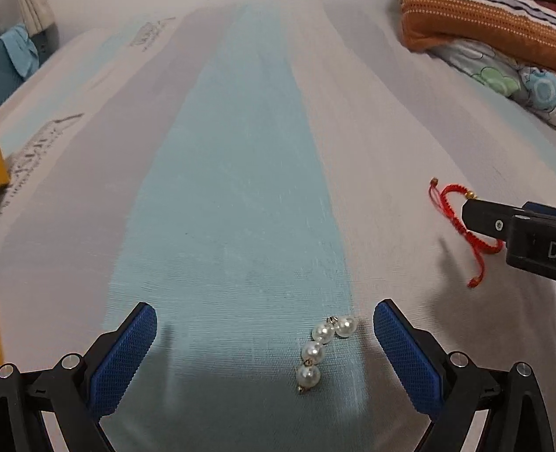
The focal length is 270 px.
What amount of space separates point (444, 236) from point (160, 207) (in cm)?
20.8

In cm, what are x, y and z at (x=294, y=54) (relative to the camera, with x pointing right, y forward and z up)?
(3.4, 42.2, 31.4)

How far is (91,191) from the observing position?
0.195 meters

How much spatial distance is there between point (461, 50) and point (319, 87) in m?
0.521

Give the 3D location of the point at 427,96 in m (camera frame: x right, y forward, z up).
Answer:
(0.236, 0.343, 0.203)

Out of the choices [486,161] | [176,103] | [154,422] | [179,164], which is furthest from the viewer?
[176,103]

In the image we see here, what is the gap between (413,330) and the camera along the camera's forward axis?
8.4 cm

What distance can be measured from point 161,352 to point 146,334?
3.1cm

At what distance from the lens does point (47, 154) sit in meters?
0.243

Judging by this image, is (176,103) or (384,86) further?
(384,86)

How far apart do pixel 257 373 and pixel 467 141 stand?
0.339m

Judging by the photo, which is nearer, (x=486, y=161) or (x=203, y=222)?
(x=203, y=222)

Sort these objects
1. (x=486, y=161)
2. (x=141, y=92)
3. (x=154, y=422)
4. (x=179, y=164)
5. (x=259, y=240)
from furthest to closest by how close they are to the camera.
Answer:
(x=141, y=92), (x=486, y=161), (x=179, y=164), (x=259, y=240), (x=154, y=422)

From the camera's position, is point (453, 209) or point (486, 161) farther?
point (486, 161)

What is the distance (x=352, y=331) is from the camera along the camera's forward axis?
127 millimetres

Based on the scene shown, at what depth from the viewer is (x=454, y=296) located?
0.460 ft

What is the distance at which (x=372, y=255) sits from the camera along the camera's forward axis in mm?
160

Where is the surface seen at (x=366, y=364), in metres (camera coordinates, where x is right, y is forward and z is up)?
(0.046, 0.118, -0.070)

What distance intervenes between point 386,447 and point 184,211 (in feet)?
0.625

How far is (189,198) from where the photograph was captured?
0.189 meters

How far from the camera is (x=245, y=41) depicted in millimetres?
475

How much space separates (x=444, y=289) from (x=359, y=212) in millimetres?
79

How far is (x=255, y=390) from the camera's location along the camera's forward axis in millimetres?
111
